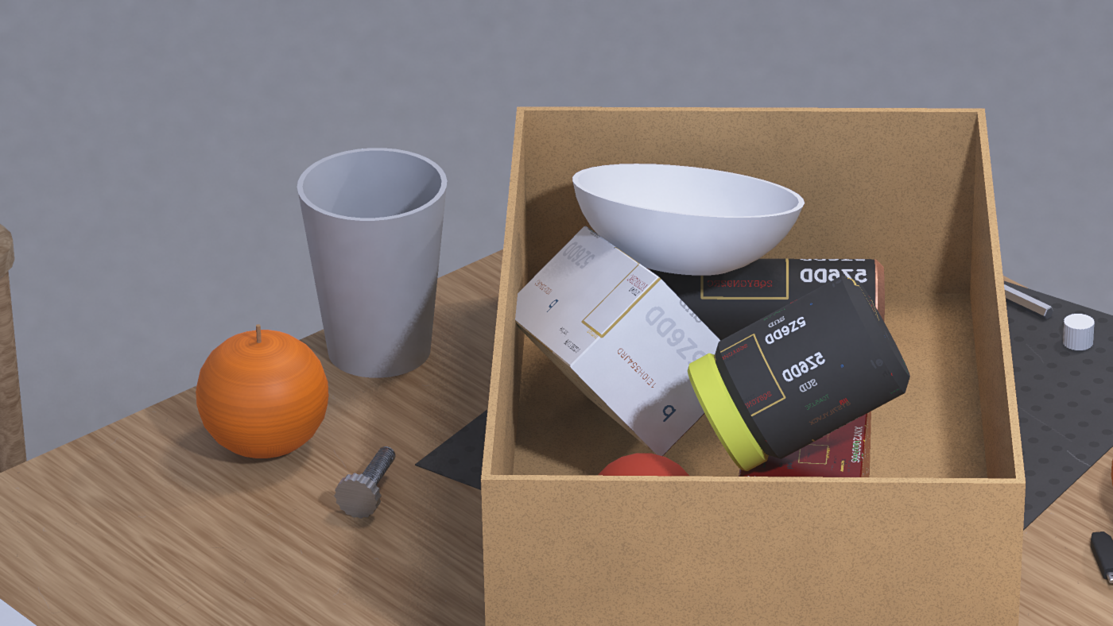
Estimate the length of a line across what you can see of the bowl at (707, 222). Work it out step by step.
Actual size ≈ 11.1 cm
Endpoints: (581, 210), (788, 230)
Size in the image = sqrt((788 - 581)^2 + (230 - 210)^2) = 208 px
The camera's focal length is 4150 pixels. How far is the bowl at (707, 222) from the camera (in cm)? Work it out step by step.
Distance = focal length * actual size / size in the image = 4150 * 11.1 / 208 = 221.5 cm
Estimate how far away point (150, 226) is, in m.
4.35
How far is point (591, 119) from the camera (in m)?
2.31
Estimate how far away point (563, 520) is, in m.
2.00
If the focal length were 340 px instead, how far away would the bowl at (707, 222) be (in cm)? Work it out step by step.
Distance = focal length * actual size / size in the image = 340 * 11.1 / 208 = 18.1 cm
